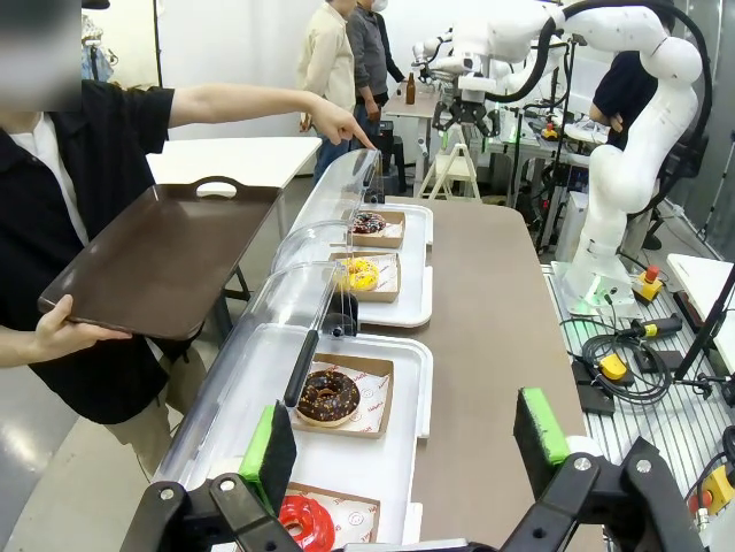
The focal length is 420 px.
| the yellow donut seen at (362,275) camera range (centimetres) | 78.7 |
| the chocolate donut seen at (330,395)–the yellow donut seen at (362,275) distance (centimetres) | 28.2 |
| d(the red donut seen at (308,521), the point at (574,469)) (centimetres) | 41.5 |
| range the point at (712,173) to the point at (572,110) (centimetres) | 169.0 |
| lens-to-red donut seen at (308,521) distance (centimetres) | 41.2 |
